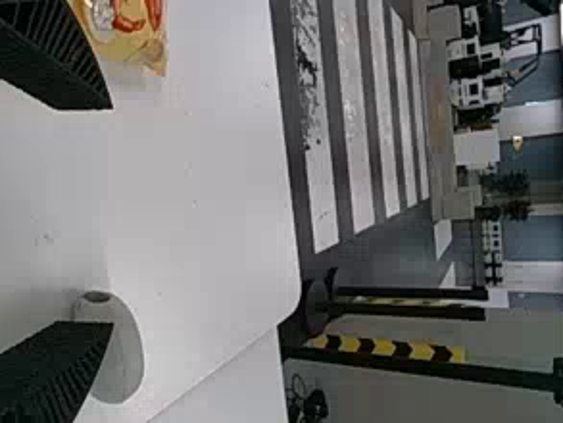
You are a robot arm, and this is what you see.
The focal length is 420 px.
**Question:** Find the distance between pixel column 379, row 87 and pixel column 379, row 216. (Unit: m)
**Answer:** The 3D distance between pixel column 379, row 87 and pixel column 379, row 216 comes to 1.26 m.

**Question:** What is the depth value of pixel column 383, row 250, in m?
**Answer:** The camera's distance to pixel column 383, row 250 comes out to 3.82 m.

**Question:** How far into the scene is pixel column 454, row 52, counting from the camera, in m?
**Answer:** From the viewpoint of this photo, pixel column 454, row 52 is 8.31 m away.

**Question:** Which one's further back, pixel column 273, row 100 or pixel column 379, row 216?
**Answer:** Between pixel column 379, row 216 and pixel column 273, row 100, the one that lies farther from the camera is pixel column 379, row 216.

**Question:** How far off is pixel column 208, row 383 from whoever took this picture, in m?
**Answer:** The camera is separated from pixel column 208, row 383 by 0.48 m.

